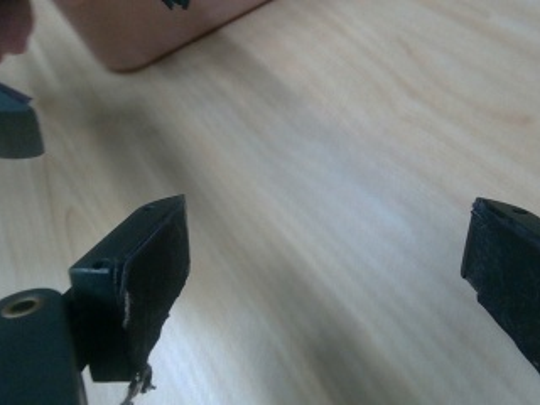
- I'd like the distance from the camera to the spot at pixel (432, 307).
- 14.8cm
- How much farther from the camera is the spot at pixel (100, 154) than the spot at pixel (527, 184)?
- 5.6cm
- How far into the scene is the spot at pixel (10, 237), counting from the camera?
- 20.2cm
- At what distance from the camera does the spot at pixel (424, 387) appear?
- 13.4cm
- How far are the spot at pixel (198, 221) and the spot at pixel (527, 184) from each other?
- 16.1cm
